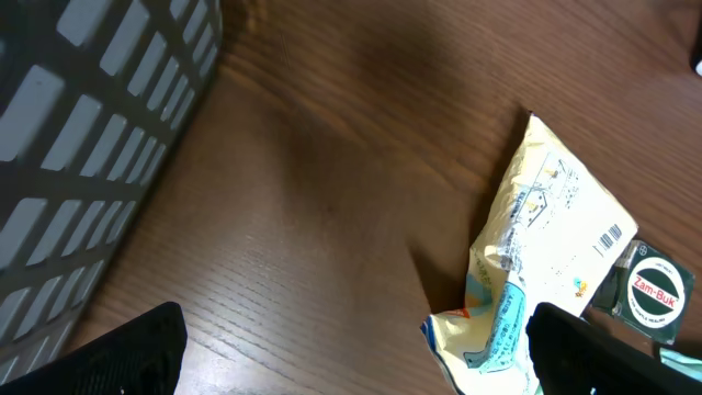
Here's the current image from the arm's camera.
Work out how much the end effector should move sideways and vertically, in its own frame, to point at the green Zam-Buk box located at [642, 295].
23 cm right, 12 cm down

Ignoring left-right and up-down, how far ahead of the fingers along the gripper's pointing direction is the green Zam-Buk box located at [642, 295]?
15 cm

